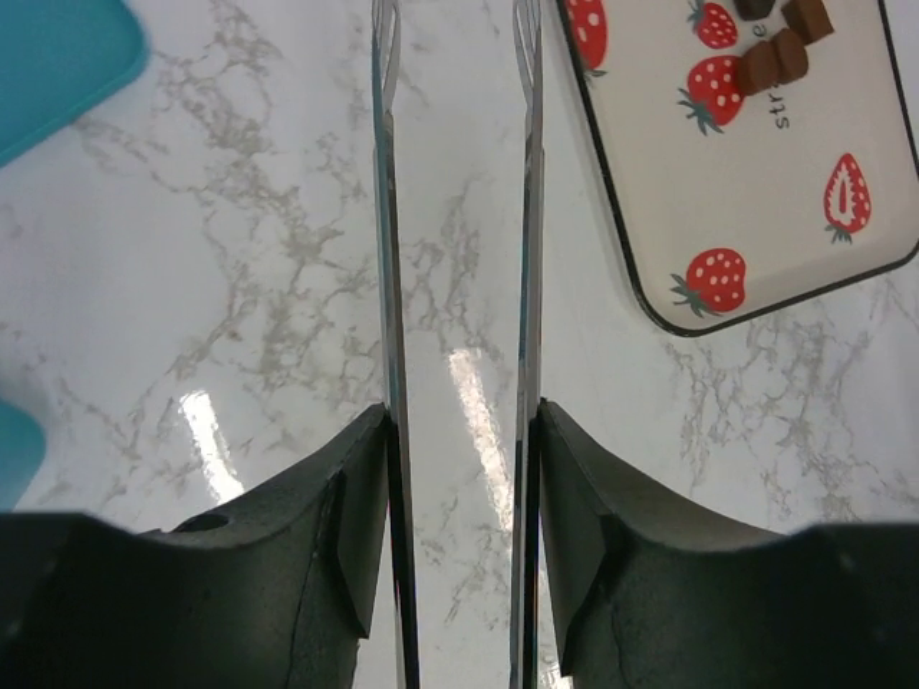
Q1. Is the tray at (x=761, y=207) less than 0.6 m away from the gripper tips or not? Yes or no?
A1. yes

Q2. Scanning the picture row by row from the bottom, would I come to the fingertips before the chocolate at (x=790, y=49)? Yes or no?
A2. yes

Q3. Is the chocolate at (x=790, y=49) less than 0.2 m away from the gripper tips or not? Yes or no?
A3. no

